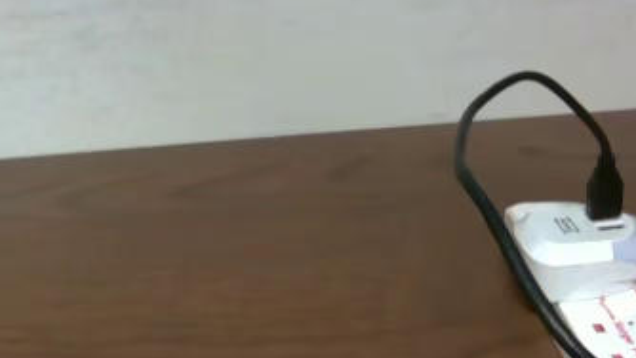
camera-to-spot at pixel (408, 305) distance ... 37.3 cm
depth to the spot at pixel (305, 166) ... 55.4 cm
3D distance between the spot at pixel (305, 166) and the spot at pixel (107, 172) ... 18.8 cm
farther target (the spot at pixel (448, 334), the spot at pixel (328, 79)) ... The spot at pixel (328, 79)
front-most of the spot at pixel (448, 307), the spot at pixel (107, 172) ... The spot at pixel (448, 307)
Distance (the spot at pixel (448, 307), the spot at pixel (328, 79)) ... 29.5 cm
